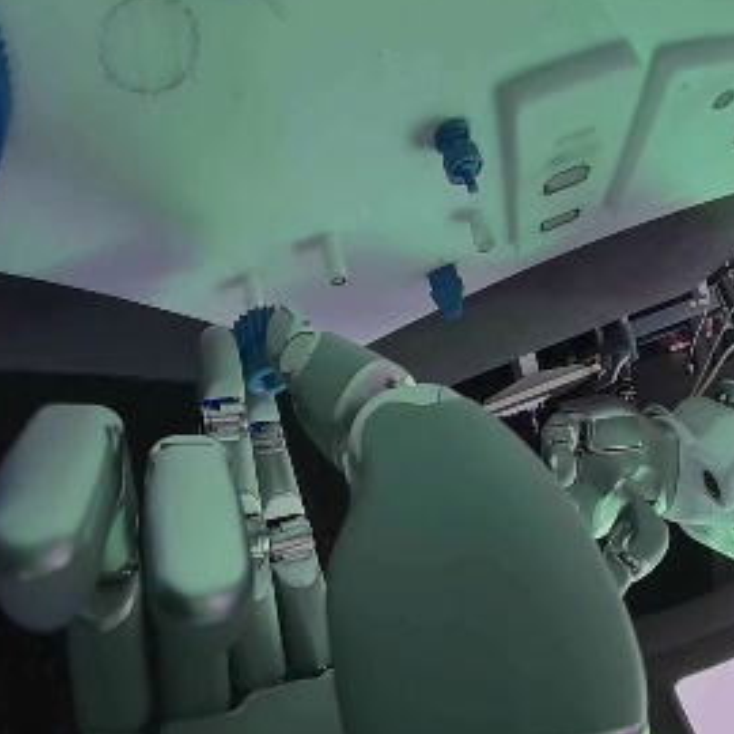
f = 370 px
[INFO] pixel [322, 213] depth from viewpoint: 156 millimeters
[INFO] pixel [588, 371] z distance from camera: 1417 millimeters
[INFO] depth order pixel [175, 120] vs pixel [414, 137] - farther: Pixel [414, 137]
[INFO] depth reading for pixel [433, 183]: 160 millimeters
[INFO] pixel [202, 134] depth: 100 millimeters
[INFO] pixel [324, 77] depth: 99 millimeters
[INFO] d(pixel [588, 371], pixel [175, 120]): 1656 millimeters
